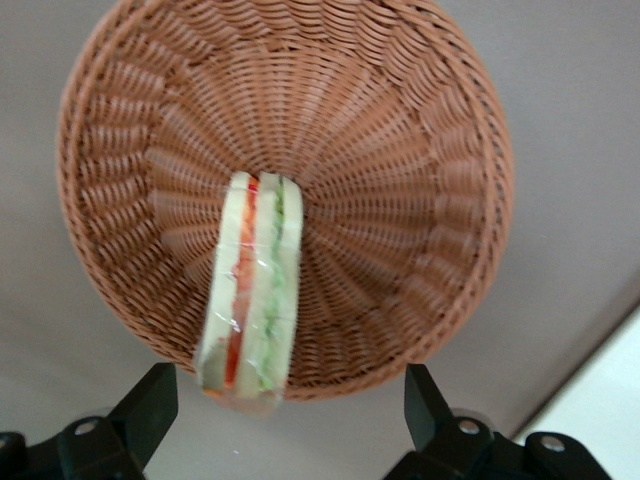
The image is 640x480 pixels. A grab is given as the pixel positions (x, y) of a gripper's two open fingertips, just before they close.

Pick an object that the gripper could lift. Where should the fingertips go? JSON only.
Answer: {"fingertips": [[191, 314], [317, 328]]}

